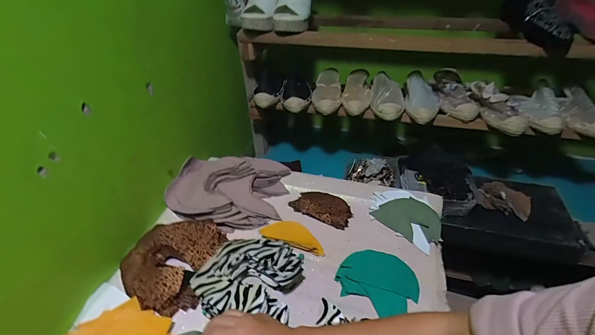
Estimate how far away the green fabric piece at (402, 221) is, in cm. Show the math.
Edges: (382, 204), (439, 240)
True size ≈ 14.9 cm
Size in the image = √((439 − 382)² + (240 − 204)²) = 67 px
Focal length ≈ 320 px
Depth = focal length × true size ÷ size in the image = 320 × 14.9 ÷ 67 = 71.2 cm
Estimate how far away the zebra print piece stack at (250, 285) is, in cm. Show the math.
Edges: (189, 281), (298, 281)
True size ≈ 19.4 cm
Size in the image = 298 − 189 = 109 px
Depth = focal length × true size ÷ size in the image = 320 × 19.4 ÷ 109 = 57.0 cm
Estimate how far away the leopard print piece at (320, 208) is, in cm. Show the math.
Edges: (288, 202), (347, 226)
True size ≈ 14.9 cm
Size in the image = √((347 − 288)² + (226 − 202)²) = 64 px
Depth = focal length × true size ÷ size in the image = 320 × 14.9 ÷ 64 = 74.5 cm
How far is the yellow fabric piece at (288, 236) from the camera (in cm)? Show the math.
Edges: (259, 230), (325, 254)
True size ≈ 14.8 cm
Size in the image = √((325 − 259)² + (254 − 230)²) = 70 px
Depth = focal length × true size ÷ size in the image = 320 × 14.8 ÷ 70 = 67.7 cm
